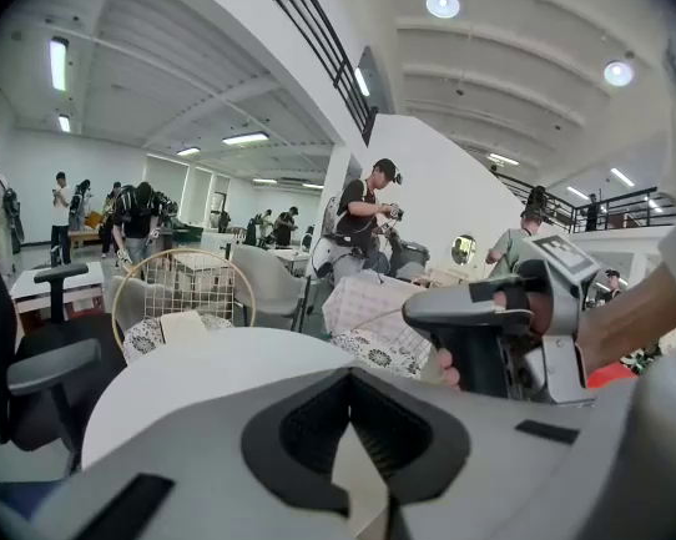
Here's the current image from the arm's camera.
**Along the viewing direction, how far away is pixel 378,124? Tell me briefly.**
Depth: 3.30 m.

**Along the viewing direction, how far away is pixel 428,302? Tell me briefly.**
Close to 0.15 m.

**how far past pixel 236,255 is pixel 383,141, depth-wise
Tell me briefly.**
Around 2.39 m deeper.

